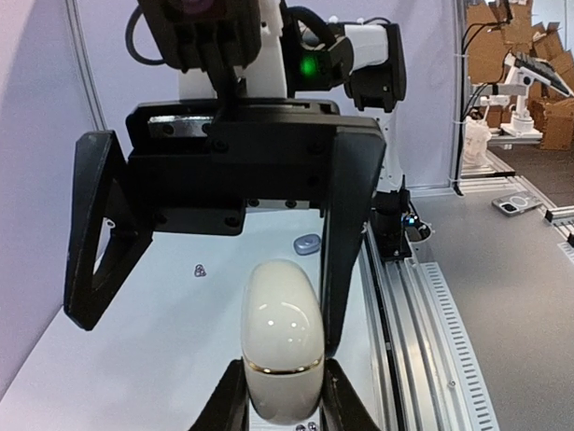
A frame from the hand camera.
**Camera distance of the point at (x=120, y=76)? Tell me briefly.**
Roughly 76.6cm from the viewpoint.

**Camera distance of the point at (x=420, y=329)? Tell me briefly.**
Roughly 48.0cm from the viewpoint.

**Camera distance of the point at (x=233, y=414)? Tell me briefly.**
Roughly 6.6cm from the viewpoint.

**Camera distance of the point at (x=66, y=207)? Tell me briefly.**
Roughly 69.9cm from the viewpoint.

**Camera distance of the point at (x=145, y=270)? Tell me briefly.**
Roughly 72.8cm from the viewpoint.

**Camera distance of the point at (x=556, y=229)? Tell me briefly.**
Roughly 61.0cm from the viewpoint.

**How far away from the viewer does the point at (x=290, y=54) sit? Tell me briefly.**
21.5cm or so.

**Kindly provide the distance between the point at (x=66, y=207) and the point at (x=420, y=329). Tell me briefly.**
Just about 85.9cm.

